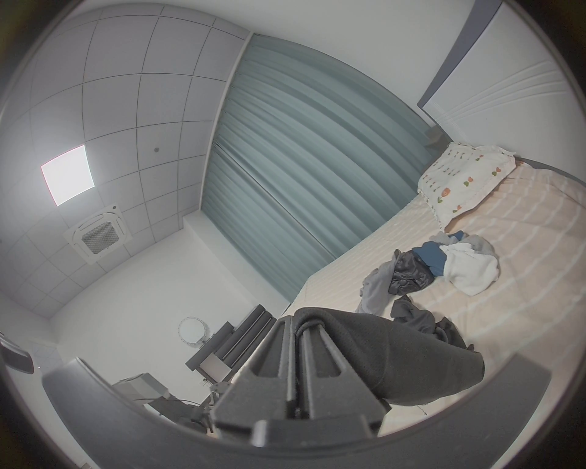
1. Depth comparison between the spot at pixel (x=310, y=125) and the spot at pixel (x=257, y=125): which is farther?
The spot at pixel (x=257, y=125).
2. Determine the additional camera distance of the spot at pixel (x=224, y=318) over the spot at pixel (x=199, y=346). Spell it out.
Forty-eight centimetres.
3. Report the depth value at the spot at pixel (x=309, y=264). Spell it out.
Two hundred thirty-three centimetres.
